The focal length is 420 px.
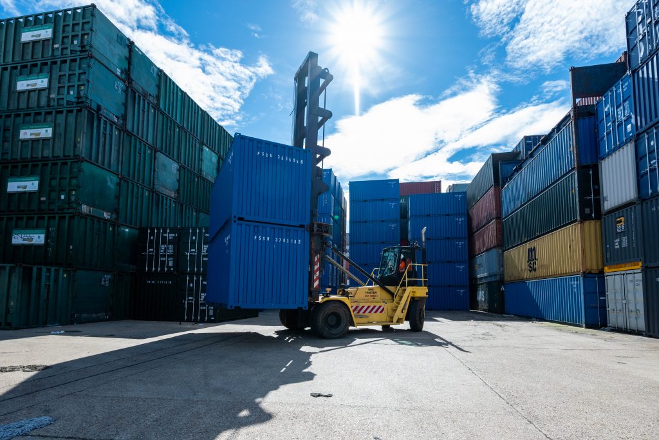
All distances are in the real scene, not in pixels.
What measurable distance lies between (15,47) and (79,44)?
9.49 feet

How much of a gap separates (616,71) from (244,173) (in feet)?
54.0

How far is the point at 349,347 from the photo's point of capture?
1014cm

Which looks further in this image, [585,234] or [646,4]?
[585,234]

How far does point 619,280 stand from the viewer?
571 inches

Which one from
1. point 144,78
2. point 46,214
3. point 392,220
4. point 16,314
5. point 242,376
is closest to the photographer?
point 242,376

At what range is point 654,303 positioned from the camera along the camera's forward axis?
12547 mm

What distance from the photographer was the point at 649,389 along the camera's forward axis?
5.86 m

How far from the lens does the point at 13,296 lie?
41.1 ft

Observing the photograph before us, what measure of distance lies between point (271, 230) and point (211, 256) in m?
3.86

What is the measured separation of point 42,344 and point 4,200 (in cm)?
861

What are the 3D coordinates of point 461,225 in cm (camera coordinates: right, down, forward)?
(1016, 40, 3209)

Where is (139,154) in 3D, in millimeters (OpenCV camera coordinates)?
(-8309, -2840, 18156)

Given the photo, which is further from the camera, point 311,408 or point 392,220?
point 392,220

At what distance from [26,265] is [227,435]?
1224 centimetres

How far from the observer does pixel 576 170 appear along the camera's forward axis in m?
16.4

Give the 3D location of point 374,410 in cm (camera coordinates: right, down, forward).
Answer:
(50, 215, 468)

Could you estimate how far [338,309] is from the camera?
476 inches

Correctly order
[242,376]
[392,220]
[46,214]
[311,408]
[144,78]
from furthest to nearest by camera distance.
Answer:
[392,220] > [144,78] > [46,214] > [242,376] > [311,408]

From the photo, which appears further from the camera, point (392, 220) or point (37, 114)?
point (392, 220)

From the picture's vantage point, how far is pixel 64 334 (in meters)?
11.7

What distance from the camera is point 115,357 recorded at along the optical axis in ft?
26.0

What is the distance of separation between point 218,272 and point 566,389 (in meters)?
8.82
